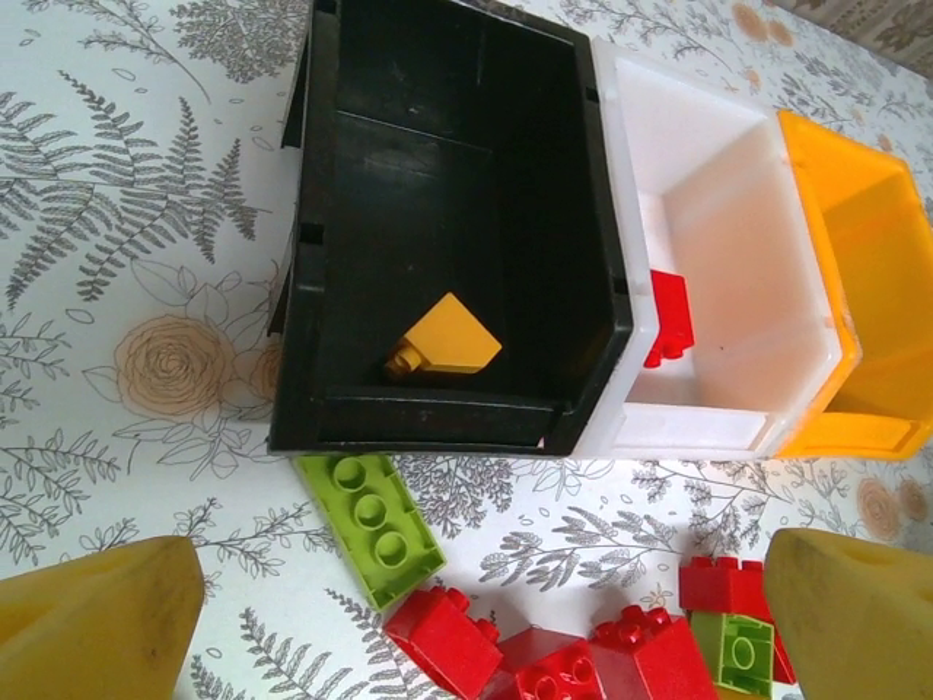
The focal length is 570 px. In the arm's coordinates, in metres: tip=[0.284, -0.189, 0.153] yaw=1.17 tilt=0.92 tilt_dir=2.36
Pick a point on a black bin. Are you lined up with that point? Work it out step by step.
Black bin: at (314, 220)
Going straight down, the gripper lands at: (315, 570)
Gap right in the picture ≈ -0.025 m
Gap up in the picture ≈ 0.095 m
Picture right, in the arm's axes = (cos(yaw), sin(yaw)) = (cos(1.17), sin(1.17)) = (0.390, 0.921)
Picture up, in the arm's axes = (-sin(yaw), cos(yaw)) = (-0.921, 0.390)
Move = gap right * picture right + gap up * picture up = -0.025 * (0.390, 0.921) + 0.095 * (-0.921, 0.390) = (-0.097, 0.014) m
Goal = tip + move = (0.284, -0.189) + (-0.097, 0.014) = (0.187, -0.175) m
Distance to move = sqrt((-0.097)^2 + 0.014^2) = 0.098 m
Lined up (within 0.02 m)? 0.098 >= 0.02, so no
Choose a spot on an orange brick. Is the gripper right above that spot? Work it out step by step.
Orange brick: at (445, 339)
Going straight down, the gripper lands at: (315, 570)
Gap right in the picture ≈ 0.036 m
Gap up in the picture ≈ 0.085 m
Picture right, in the arm's axes = (cos(yaw), sin(yaw)) = (cos(1.17), sin(1.17)) = (0.390, 0.921)
Picture up, in the arm's axes = (-sin(yaw), cos(yaw)) = (-0.921, 0.390)
Move = gap right * picture right + gap up * picture up = 0.036 * (0.390, 0.921) + 0.085 * (-0.921, 0.390) = (-0.064, 0.066) m
Goal = tip + move = (0.284, -0.189) + (-0.064, 0.066) = (0.220, -0.123) m
Distance to move = sqrt((-0.064)^2 + 0.066^2) = 0.092 m
Lined up (within 0.02 m)? 0.092 >= 0.02, so no
